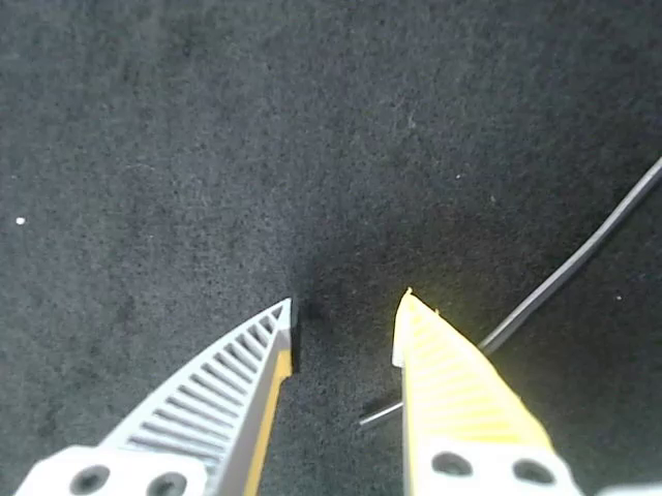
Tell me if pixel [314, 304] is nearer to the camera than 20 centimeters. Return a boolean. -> True
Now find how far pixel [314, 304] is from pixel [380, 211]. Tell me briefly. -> ~3.1 centimeters
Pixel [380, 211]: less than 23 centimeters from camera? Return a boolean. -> True
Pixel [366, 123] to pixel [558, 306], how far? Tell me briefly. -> About 6.7 centimeters.
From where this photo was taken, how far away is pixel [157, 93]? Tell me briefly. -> Around 11.9 centimeters.
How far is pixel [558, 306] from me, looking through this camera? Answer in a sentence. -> I'd estimate 12.1 centimeters.
